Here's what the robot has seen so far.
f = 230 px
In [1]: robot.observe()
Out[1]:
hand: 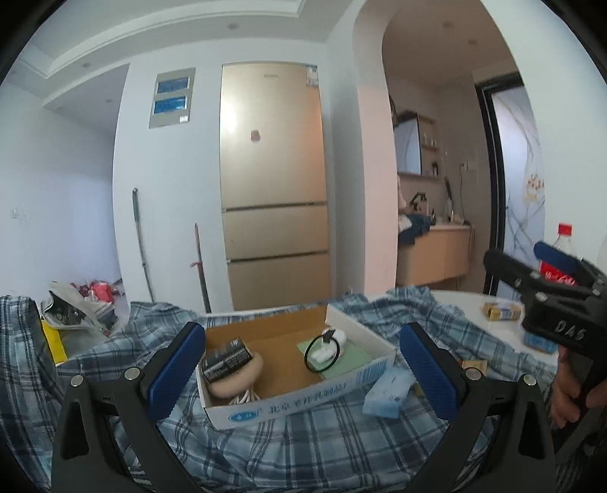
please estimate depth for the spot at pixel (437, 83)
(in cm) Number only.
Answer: 157.9
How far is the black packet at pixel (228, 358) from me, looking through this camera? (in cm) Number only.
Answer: 24.3
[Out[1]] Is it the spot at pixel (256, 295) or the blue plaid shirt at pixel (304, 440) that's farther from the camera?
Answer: spot at pixel (256, 295)
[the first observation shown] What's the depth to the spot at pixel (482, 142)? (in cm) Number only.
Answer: 138.8
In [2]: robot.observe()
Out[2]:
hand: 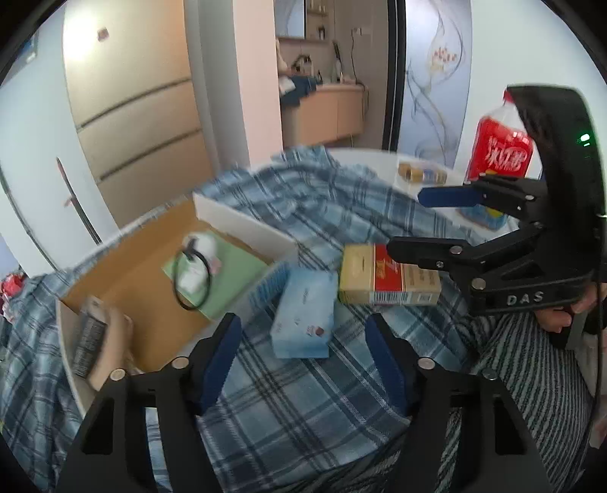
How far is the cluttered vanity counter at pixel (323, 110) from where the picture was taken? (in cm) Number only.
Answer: 128.7
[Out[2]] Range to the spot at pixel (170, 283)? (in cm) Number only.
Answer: 22.6
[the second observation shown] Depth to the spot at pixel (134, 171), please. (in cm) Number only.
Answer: 72.1
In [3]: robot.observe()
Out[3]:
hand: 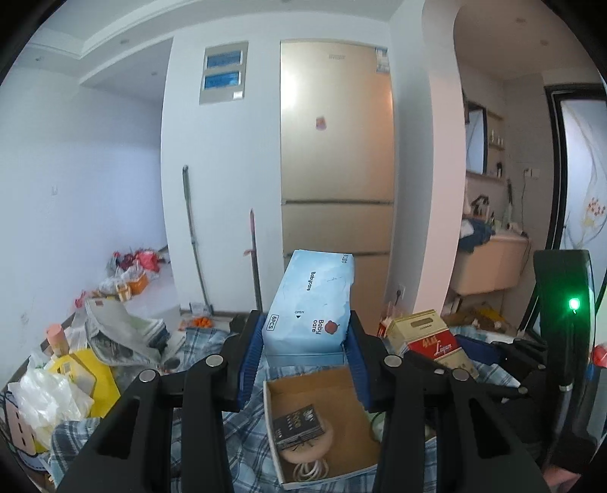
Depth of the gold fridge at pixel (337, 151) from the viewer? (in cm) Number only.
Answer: 93.8
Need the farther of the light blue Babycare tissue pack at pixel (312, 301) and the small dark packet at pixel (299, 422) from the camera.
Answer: small dark packet
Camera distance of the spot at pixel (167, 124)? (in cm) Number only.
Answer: 128.1
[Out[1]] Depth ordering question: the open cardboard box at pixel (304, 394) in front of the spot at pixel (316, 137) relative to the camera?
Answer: yep
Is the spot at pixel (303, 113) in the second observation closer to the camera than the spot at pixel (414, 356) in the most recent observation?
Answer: nope
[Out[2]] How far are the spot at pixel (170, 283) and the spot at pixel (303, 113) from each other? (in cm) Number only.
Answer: 133.0
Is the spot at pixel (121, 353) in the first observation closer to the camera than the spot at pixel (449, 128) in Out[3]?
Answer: yep
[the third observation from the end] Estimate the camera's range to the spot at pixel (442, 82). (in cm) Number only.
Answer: 153.5
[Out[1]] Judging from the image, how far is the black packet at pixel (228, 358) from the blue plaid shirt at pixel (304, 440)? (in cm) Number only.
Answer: 12.6
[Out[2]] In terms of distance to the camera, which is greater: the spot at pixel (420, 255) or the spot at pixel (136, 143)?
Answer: spot at pixel (136, 143)
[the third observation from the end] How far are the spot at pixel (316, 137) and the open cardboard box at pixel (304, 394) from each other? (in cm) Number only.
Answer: 114.0
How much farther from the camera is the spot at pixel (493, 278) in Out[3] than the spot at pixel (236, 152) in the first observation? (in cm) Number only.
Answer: 24.1
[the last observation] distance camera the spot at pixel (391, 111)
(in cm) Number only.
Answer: 87.2
